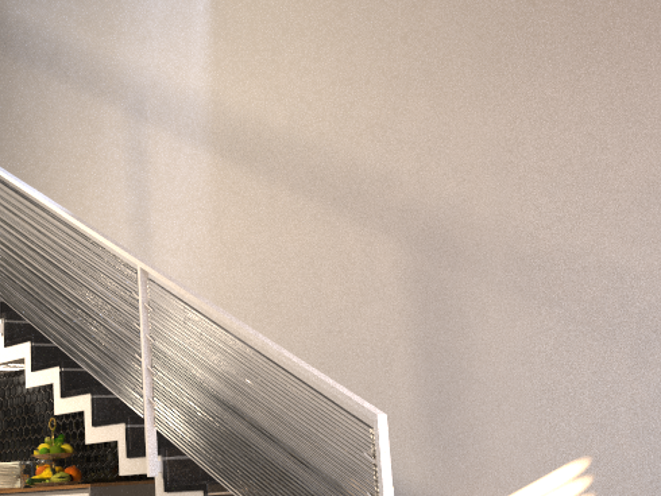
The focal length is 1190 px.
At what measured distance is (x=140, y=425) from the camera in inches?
225

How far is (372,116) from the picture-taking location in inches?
233

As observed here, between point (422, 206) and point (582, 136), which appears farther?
point (422, 206)

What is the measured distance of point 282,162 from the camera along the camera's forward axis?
6.37 metres

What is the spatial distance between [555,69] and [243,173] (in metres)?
2.07

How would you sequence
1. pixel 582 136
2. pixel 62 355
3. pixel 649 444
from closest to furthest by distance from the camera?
1. pixel 649 444
2. pixel 582 136
3. pixel 62 355

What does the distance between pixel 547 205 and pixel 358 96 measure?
1.30 metres

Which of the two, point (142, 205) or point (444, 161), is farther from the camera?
point (142, 205)

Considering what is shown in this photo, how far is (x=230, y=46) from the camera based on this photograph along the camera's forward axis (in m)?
6.78

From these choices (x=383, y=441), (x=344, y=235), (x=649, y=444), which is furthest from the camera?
(x=344, y=235)

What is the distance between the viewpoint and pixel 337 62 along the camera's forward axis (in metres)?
6.12

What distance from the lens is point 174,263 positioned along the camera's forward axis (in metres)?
7.01

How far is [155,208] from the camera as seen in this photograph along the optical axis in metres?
7.19

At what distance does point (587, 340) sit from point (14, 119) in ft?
16.8

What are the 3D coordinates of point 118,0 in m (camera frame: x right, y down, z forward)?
(-1.38, -1.60, 7.68)

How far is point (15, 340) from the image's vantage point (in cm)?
651

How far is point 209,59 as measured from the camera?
22.7ft

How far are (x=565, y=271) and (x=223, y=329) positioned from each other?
145cm

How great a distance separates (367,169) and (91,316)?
1554mm

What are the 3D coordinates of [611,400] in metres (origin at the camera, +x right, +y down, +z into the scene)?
(1.11, 0.61, 4.82)

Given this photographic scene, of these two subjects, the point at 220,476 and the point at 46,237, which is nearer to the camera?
the point at 220,476

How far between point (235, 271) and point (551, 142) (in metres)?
2.14

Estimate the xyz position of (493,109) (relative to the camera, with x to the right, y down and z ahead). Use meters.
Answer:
(0.71, -0.61, 5.37)
